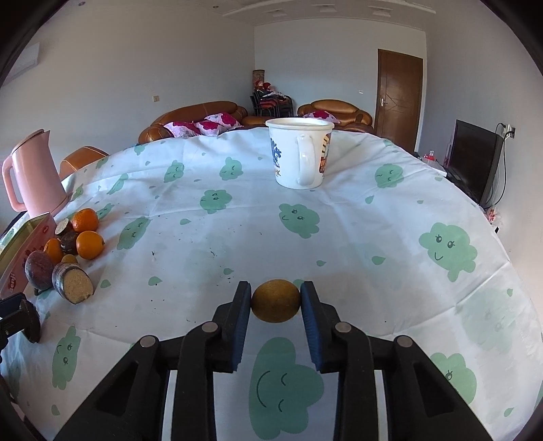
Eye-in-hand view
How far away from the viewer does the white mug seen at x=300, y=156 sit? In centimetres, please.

I'd say 23.5 cm.

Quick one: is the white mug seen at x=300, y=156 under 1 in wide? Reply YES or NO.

NO

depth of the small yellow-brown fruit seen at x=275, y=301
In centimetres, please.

Roughly 11.0 cm.

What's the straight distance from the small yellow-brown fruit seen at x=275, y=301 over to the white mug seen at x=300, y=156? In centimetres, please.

The distance is about 18.3 cm.

